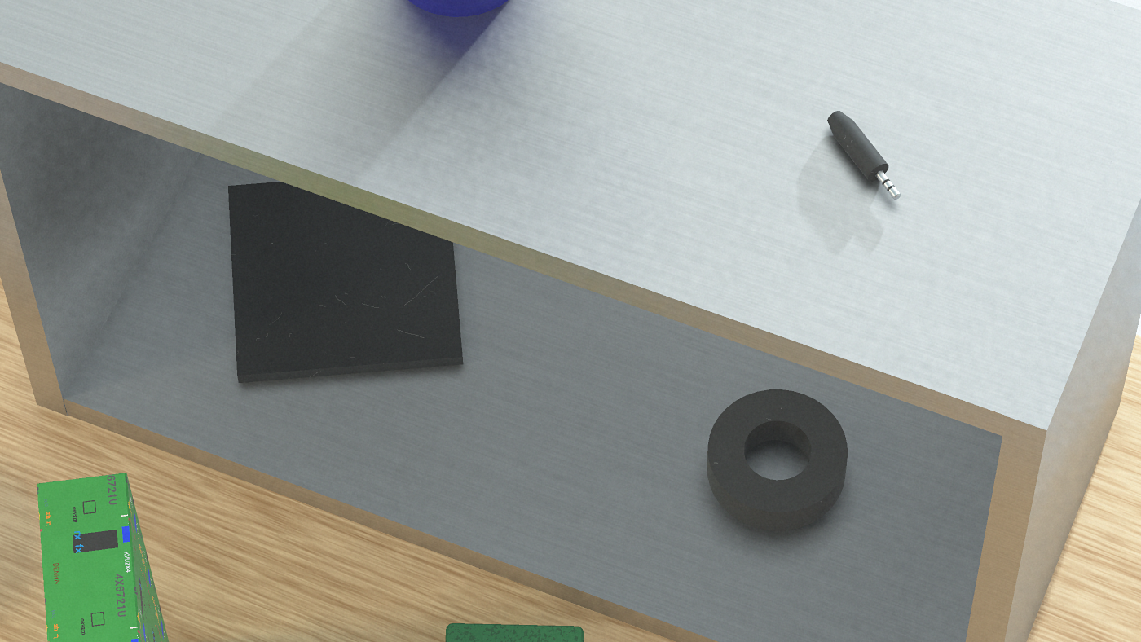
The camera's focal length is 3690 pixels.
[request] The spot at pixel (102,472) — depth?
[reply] 1.79 m
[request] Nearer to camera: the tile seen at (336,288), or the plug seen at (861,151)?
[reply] the plug
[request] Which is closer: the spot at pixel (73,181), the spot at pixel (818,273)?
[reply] the spot at pixel (818,273)
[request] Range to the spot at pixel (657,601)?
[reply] 1.73 m
